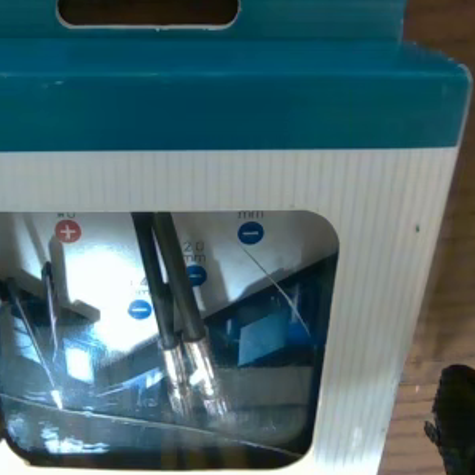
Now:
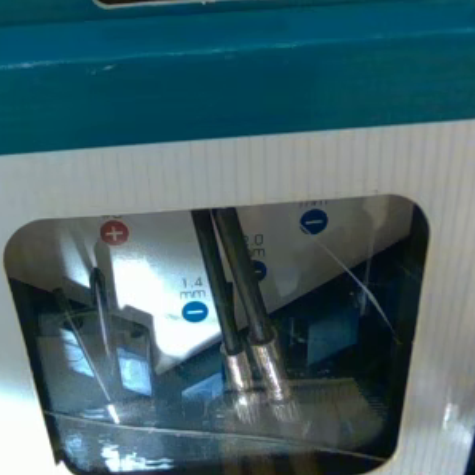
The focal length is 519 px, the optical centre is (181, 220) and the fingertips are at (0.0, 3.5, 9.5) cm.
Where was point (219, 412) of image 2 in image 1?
[151, 401]
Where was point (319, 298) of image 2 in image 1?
[252, 304]
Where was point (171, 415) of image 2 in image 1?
[108, 401]
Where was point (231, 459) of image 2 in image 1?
[168, 447]
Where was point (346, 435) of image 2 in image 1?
[268, 432]
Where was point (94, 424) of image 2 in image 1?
[36, 406]
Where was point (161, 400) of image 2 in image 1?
[100, 388]
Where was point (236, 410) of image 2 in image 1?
[170, 402]
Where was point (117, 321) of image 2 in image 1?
[65, 313]
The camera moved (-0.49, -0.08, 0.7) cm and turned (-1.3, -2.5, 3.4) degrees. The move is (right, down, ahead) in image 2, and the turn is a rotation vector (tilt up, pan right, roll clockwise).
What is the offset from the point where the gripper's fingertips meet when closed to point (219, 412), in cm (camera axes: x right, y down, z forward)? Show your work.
Match in image 1: (151, 401)
Lens distortion: small
Without the rotation = (151, 401) rotated by (1.3, 2.5, -3.4) degrees = (184, 388)
Disparity in x = 184 - 219 = -35 px
Pixels from centre = 184 - 181 = 3 px
Depth = (focal length * move right - pixels from centre * move ahead) / disparity = (519 * (-0.49) - 3 * 0.7) / (-35) = (-254.31 - 2.1) / (-35) = -256.41 / (-35) = 7.3 cm
Right of the camera = (x - centre x) * depth / focal length = (219 - 181) * 7.3 / 519 = 0.5 cm
Down from the camera = (y - centre y) * depth / focal length = (412 - 220) * 7.3 / 519 = 2.7 cm
From the fingertips = (right, down, depth) - fingertips = (0.5, 2.7, 7.3) - (0.0, 3.5, 9.5) = (0.5, -0.8, -2.2) cm
Is that point where the fingertips would close? maybe
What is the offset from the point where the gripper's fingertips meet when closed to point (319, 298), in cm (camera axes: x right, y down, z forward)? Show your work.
Match in image 1: (252, 304)
Lens distortion: small
Without the rotation = (252, 304) rotated by (1.3, 2.5, -3.4) degrees = (279, 287)
Disparity in x = 279 - 319 = -40 px
Pixels from centre = 279 - 181 = 98 px
Depth = (focal length * move right - pixels from centre * move ahead) / disparity = (519 * (-0.49) - 98 * 0.7) / (-40) = (-254.31 - 68.6) / (-40) = -322.91 / (-40) = 8.1 cm
Right of the camera = (x - centre x) * depth / focal length = (319 - 181) * 8.1 / 519 = 2.2 cm
Down from the camera = (y - centre y) * depth / focal length = (298 - 220) * 8.1 / 519 = 1.2 cm
From the fingertips = (right, down, depth) - fingertips = (2.2, 1.2, 8.1) - (0.0, 3.5, 9.5) = (2.2, -2.3, -1.4) cm
Is that point where the fingertips would close? no
